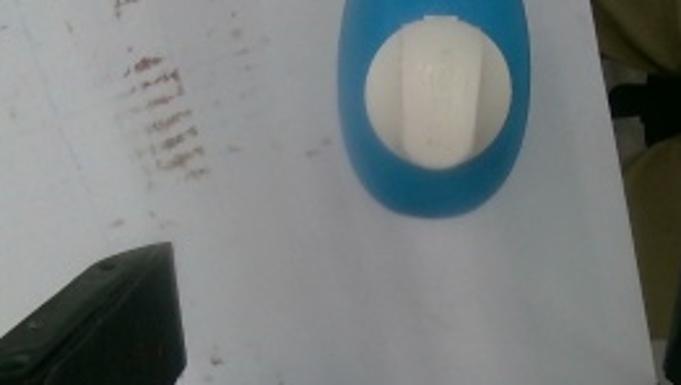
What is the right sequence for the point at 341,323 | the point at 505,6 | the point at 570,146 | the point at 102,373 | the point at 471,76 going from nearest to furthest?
the point at 102,373, the point at 471,76, the point at 505,6, the point at 570,146, the point at 341,323

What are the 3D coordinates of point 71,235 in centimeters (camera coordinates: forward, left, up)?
(35.4, 16.6, -2.7)

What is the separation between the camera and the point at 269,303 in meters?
0.348

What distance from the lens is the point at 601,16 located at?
446mm

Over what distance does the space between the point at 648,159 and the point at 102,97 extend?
434 millimetres

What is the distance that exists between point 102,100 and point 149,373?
0.954 ft

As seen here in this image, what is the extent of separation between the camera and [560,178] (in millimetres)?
321

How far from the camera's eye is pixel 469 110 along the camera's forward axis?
122 mm

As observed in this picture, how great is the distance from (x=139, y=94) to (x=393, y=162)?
0.786 ft

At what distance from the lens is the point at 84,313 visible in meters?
0.073

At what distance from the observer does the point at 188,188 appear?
342 mm

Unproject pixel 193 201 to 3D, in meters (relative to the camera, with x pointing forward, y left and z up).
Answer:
(0.343, 0.088, -0.006)

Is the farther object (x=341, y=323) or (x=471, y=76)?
(x=341, y=323)

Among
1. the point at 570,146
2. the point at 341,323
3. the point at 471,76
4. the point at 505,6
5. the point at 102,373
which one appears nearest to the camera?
the point at 102,373

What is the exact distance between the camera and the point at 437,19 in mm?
132

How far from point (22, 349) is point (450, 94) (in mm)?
92

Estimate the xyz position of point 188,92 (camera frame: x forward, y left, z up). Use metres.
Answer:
(0.335, 0.088, 0.057)

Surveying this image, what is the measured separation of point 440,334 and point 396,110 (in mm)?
242

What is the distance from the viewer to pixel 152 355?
8.5 cm

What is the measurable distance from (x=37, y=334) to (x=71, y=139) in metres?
0.308

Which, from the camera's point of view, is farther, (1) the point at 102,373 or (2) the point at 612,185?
(2) the point at 612,185

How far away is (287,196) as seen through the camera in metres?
0.337

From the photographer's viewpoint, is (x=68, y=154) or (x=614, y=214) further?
(x=68, y=154)
